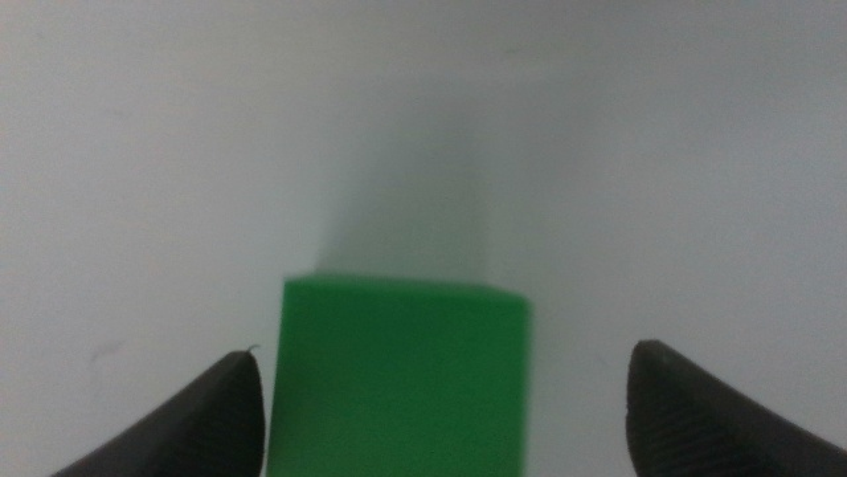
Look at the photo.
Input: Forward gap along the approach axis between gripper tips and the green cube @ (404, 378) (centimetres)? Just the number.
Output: 1.4
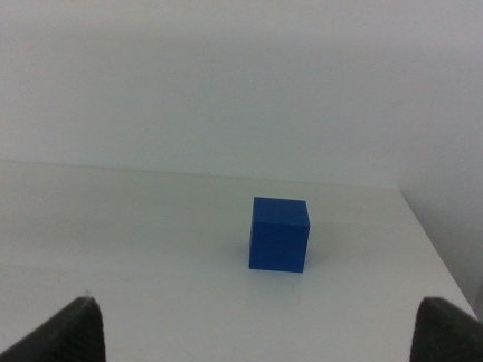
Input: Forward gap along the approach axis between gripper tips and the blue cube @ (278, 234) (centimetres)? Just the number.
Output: 30.4
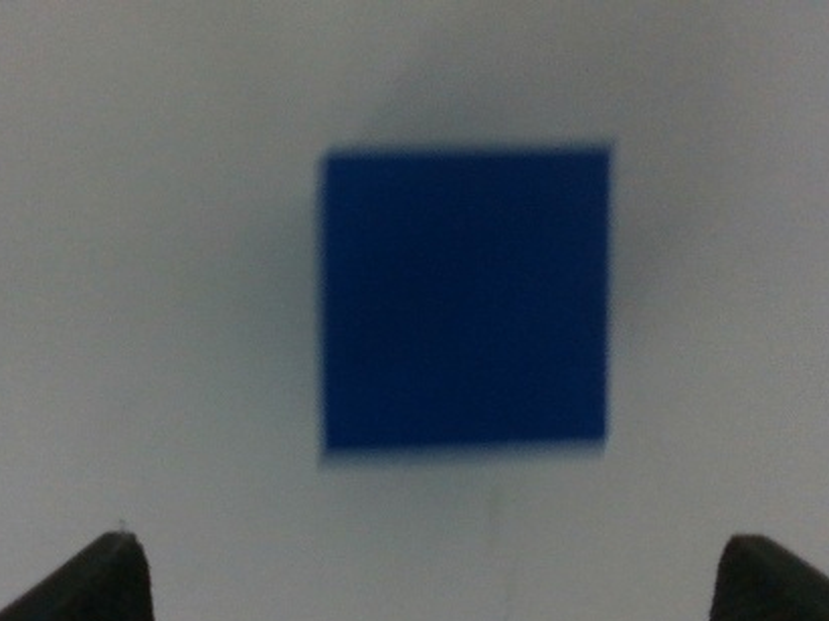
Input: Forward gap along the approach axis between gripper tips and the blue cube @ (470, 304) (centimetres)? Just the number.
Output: 4.7
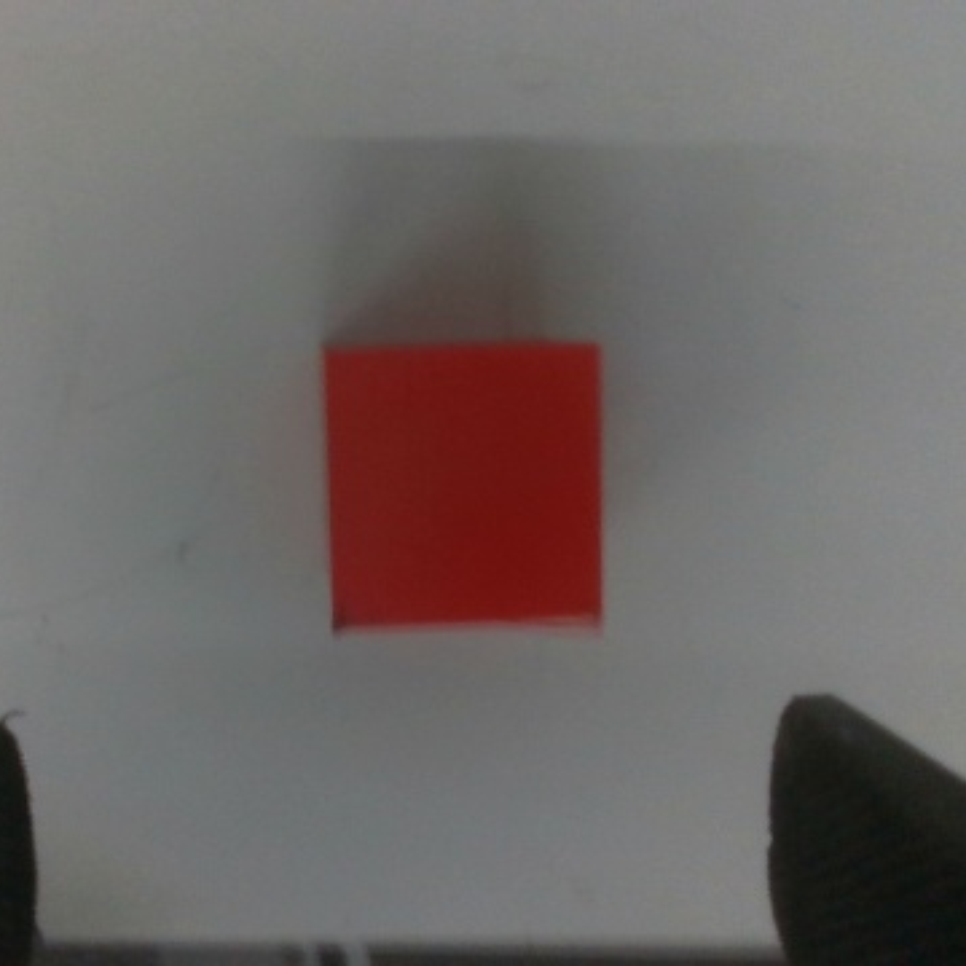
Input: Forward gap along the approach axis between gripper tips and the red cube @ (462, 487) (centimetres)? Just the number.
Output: 8.8
